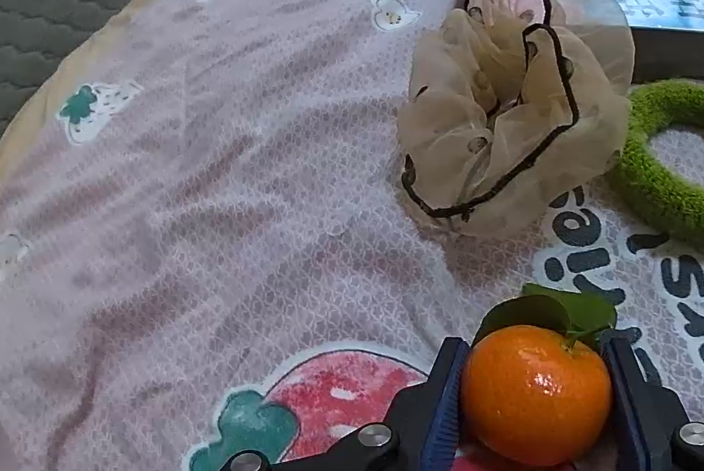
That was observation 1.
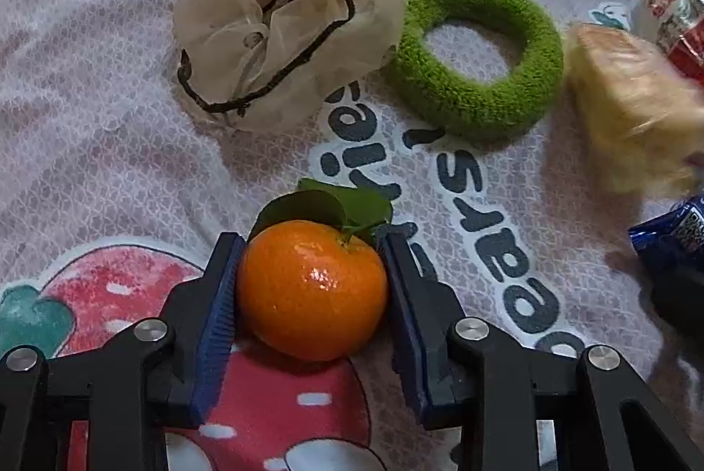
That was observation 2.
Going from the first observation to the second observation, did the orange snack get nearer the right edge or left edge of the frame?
left edge

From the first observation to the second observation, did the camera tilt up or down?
down

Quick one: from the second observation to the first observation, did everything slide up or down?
down

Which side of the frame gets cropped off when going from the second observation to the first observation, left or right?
right

